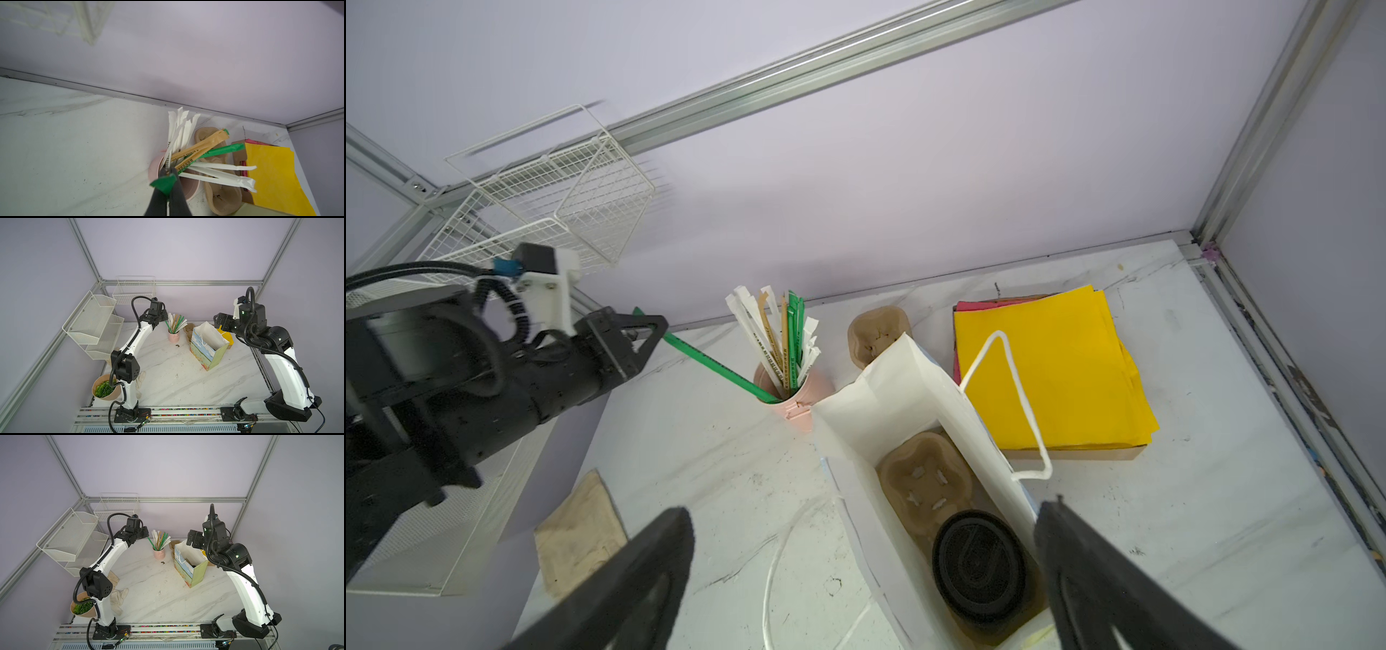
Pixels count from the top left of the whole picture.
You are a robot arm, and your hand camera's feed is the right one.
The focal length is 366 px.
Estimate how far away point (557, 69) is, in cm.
43.6
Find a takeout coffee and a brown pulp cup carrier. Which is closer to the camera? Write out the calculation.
Takeout coffee: at (981, 562), depth ≈ 34.7 cm
Brown pulp cup carrier: at (877, 332), depth ≈ 63.0 cm
Comparison: 34.7 < 63.0
Answer: takeout coffee
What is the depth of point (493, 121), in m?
0.49
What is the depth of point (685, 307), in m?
0.82
